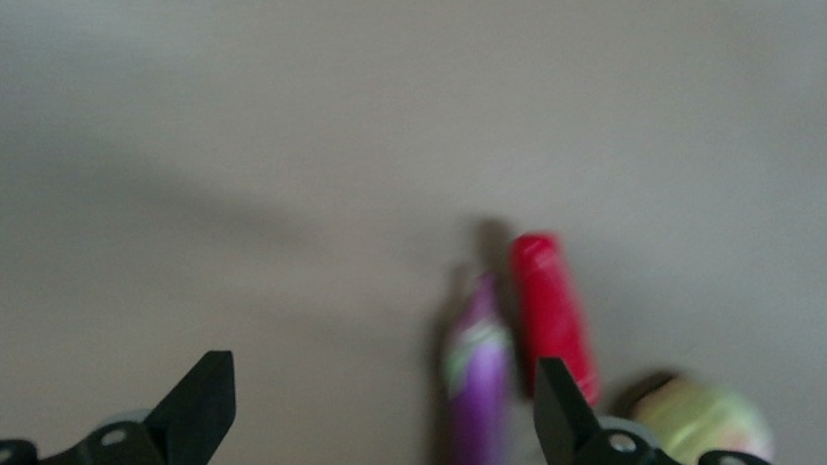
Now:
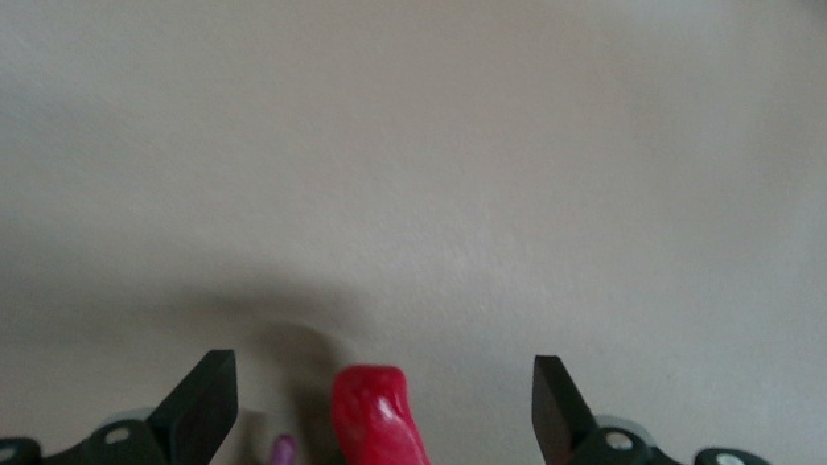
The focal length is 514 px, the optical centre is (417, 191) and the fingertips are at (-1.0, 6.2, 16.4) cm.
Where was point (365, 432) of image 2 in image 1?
[533, 271]
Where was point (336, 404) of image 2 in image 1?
[513, 256]
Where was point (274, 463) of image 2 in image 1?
[477, 292]
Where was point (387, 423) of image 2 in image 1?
[546, 265]
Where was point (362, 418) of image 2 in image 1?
[529, 264]
